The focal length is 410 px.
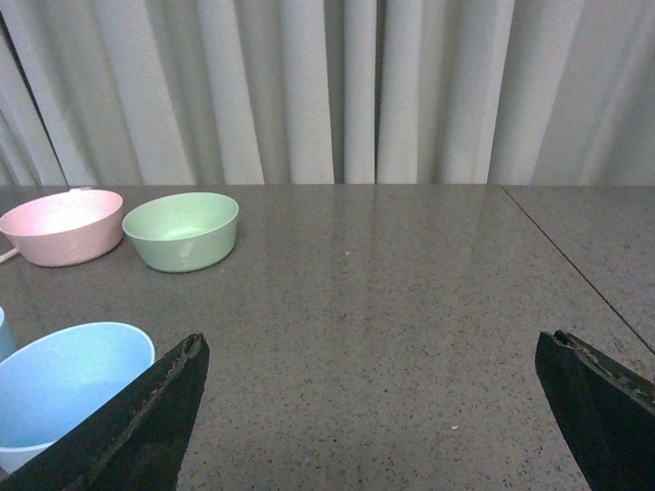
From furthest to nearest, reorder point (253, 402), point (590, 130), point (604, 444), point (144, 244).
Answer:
point (590, 130) > point (144, 244) > point (253, 402) > point (604, 444)

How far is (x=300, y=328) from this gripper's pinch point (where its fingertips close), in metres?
0.242

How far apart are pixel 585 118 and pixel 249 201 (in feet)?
1.642

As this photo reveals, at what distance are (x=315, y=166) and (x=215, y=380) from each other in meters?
0.394

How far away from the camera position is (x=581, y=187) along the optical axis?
1.976ft

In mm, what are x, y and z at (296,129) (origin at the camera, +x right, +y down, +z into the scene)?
(-46, -173, 583)

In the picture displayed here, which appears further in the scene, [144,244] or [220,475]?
[144,244]

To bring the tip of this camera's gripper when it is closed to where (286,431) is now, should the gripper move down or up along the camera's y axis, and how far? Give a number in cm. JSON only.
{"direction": "down", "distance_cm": 9.1}

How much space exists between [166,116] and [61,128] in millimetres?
156

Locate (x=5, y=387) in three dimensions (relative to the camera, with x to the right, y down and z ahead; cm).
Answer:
(-16.0, 6.8, 20.0)

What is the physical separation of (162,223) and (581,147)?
1.995ft

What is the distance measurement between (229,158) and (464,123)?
1.128ft

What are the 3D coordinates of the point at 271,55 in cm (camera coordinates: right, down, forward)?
(-7.6, -26.4, 54.9)

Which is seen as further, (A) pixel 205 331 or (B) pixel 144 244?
(B) pixel 144 244

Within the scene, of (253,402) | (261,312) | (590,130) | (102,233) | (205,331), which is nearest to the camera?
(253,402)

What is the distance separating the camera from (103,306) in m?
0.367

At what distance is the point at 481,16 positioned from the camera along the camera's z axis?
19.57 inches

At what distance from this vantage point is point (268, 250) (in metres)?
0.451

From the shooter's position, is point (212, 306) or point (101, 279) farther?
point (101, 279)

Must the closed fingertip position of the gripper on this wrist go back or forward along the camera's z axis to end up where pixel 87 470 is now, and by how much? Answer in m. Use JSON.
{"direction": "back", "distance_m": 0.042}

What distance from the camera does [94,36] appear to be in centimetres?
53.5

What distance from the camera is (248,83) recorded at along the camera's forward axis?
0.562m

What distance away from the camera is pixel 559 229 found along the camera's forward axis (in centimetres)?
49.0

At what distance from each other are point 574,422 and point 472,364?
0.736 feet

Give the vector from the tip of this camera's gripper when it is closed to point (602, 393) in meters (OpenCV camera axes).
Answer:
(0.046, 0.005, -0.022)

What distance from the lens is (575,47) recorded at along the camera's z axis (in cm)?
53.0

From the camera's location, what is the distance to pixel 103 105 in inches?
23.08
